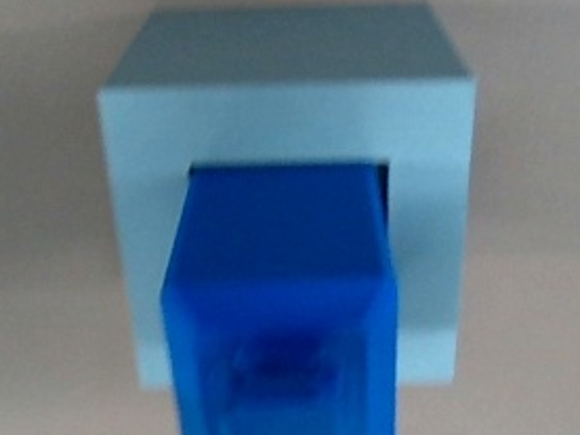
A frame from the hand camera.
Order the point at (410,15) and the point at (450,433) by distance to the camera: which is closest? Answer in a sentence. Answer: It's the point at (410,15).
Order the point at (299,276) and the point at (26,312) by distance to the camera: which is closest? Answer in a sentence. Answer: It's the point at (299,276).
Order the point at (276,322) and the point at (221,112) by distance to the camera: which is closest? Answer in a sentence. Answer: It's the point at (276,322).
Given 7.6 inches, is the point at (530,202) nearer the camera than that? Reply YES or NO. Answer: NO.
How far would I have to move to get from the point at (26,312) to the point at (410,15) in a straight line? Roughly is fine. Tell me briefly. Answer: ~7 inches
